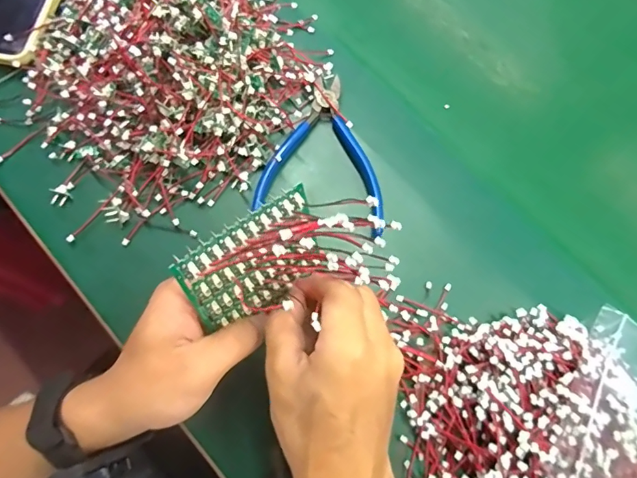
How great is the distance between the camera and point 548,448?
0.915 feet

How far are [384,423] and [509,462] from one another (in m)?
0.103

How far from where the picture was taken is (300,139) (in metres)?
0.383

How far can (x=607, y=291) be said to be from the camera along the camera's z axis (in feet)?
2.932

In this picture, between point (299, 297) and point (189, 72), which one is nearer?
point (299, 297)

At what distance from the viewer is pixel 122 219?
359 mm

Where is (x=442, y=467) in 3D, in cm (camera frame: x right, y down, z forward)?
(8.4, 15.5, 31.4)

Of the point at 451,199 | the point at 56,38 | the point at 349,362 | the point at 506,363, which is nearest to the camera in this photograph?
the point at 349,362

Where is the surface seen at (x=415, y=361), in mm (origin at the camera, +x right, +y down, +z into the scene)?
(69, 87, 329)

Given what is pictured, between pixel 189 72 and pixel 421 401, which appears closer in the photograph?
pixel 421 401

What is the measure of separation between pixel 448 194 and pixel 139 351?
82.7cm

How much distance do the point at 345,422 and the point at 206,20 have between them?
1.017 feet

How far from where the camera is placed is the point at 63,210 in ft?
1.198

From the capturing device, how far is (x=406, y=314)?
13.50 inches

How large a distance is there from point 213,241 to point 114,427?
12.1 centimetres

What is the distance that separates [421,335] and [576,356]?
3.94 inches

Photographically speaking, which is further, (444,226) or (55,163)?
(444,226)

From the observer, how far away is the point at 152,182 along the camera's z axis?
1.191 ft

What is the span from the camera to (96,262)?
356mm

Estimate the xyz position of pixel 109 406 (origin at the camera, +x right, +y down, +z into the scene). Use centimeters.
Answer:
(-11.6, 9.3, 25.8)

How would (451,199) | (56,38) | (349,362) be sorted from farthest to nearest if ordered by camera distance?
1. (451,199)
2. (56,38)
3. (349,362)

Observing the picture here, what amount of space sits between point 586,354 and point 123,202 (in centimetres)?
34.6

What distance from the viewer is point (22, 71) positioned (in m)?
0.392
